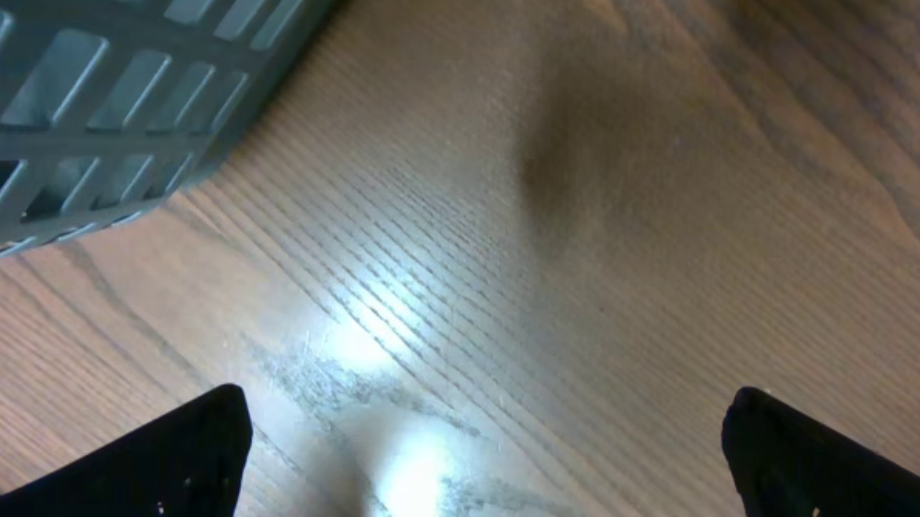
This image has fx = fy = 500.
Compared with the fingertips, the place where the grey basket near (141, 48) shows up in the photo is higher.
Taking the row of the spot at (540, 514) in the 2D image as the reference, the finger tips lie above it.
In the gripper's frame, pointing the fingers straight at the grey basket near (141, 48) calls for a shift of 85 mm to the left and 61 mm up.
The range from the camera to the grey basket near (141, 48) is 124 mm.
